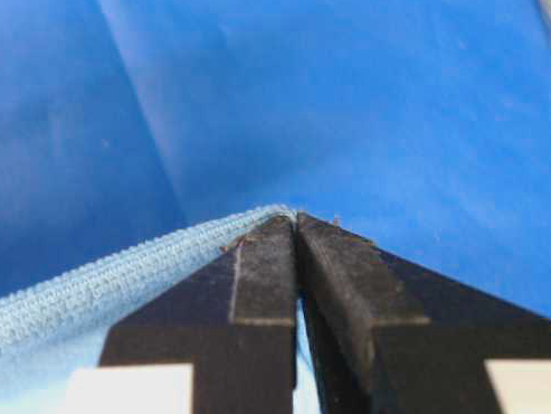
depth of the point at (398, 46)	0.298m
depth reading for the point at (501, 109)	0.303m
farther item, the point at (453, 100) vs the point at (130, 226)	the point at (453, 100)
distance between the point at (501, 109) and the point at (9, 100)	0.194m
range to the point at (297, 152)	0.280m
